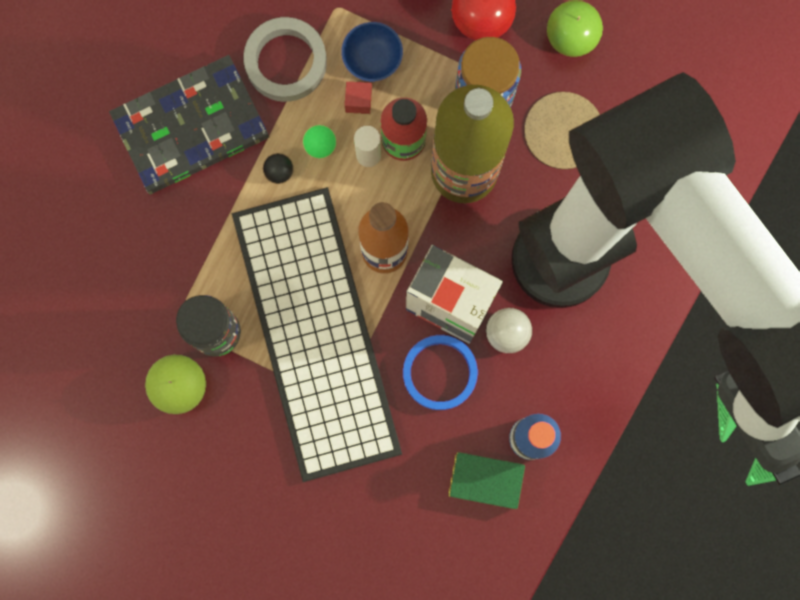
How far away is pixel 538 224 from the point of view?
1.48m

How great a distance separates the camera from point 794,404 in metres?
1.07

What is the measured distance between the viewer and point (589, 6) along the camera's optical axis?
1.67 metres

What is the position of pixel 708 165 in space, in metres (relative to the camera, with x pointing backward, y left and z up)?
(-1.059, -0.252, 0.110)

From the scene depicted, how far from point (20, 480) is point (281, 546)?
341 millimetres

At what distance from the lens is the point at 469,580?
162.3 cm

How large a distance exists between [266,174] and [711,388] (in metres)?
1.19

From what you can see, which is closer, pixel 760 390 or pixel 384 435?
pixel 760 390

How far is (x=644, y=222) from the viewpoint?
1685mm

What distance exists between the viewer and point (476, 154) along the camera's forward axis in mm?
1450

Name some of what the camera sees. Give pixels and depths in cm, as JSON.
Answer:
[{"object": "keyboard", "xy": [316, 334], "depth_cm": 165.1}, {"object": "block", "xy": [358, 97], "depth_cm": 167.3}]

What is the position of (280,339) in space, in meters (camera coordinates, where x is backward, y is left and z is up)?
(-1.647, 0.152, -0.050)

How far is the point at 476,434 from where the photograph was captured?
1648 millimetres

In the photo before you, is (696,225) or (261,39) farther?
(261,39)

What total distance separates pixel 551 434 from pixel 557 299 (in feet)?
0.67

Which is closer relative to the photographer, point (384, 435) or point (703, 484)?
point (384, 435)

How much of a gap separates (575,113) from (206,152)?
48.5cm

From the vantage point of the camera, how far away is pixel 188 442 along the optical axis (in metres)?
1.65
